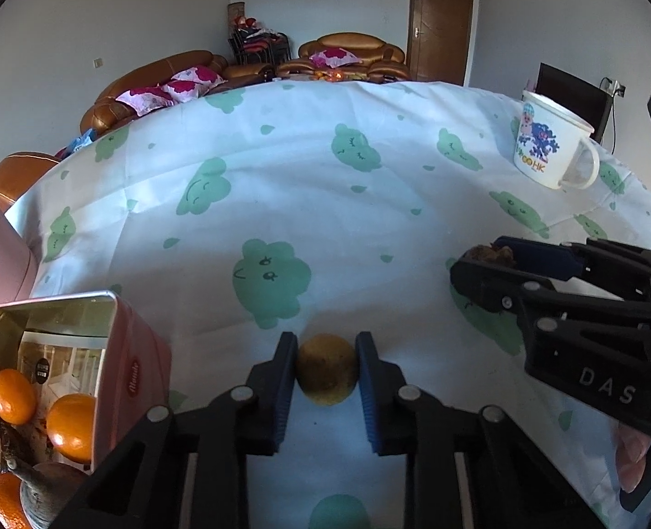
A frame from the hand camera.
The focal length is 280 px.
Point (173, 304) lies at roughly 146 millimeters from the camera.
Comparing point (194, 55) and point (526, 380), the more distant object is point (194, 55).
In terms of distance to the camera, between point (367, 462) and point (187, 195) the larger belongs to point (187, 195).
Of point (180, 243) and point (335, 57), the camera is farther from point (335, 57).
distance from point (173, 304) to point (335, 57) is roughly 3378 millimeters
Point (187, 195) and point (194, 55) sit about 3384 millimeters from each other.
